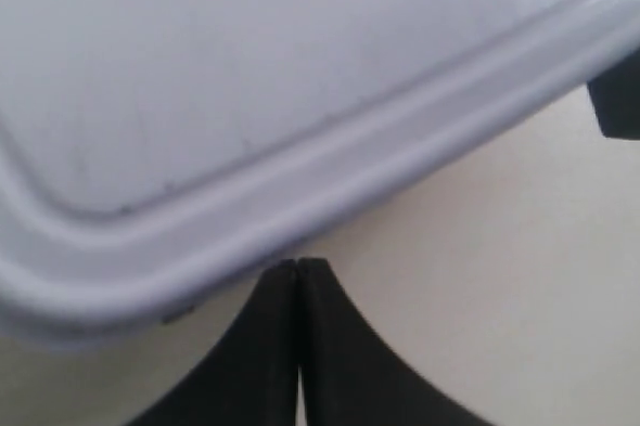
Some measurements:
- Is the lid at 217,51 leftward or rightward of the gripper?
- Left for the lid at 217,51.
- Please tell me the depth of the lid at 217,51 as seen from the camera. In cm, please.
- About 7.9cm.
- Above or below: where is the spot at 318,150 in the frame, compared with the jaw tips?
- The spot at 318,150 appears above the jaw tips in the frame.
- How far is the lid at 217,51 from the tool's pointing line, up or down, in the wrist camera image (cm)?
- Shift 5.9cm up to line up.
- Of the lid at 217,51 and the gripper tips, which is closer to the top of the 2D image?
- The lid at 217,51 is closer to the top edge than the gripper tips.
